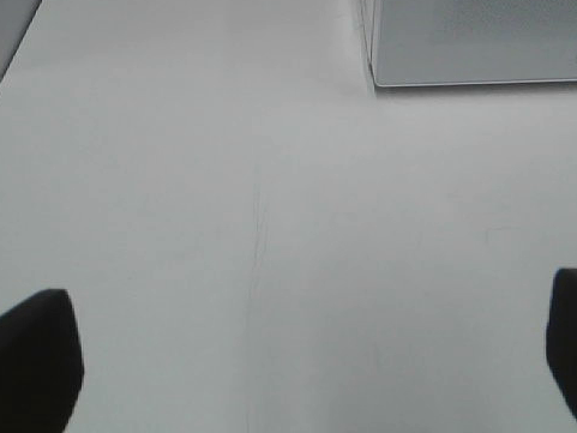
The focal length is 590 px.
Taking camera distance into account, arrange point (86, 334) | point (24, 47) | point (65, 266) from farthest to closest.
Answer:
point (24, 47), point (65, 266), point (86, 334)

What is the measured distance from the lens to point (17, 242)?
45.2 centimetres

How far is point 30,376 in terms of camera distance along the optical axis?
0.347 ft

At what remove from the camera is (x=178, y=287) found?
420 mm

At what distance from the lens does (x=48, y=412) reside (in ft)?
0.369

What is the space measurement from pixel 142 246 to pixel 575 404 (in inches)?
14.44

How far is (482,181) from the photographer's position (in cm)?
45.7

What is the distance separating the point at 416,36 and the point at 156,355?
307mm

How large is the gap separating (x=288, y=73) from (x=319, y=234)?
0.612 feet

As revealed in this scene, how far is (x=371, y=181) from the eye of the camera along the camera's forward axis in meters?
0.466

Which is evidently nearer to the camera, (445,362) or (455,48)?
(445,362)

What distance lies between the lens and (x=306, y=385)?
37.2cm

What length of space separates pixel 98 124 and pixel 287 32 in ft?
0.672

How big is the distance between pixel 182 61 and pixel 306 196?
0.209 metres

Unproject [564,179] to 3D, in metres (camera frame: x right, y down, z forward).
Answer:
(0.214, -0.029, 0.452)

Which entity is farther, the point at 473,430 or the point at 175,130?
the point at 175,130

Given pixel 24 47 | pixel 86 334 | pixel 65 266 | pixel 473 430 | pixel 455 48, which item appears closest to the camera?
pixel 473 430

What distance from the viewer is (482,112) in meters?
0.502

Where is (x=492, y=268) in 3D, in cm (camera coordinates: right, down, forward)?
(14.3, 3.6, 41.3)

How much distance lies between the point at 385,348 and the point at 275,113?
234 millimetres

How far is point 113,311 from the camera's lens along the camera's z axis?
41.2cm

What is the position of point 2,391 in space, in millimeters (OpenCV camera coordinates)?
(-45, 27, 98)

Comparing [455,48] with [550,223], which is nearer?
[550,223]
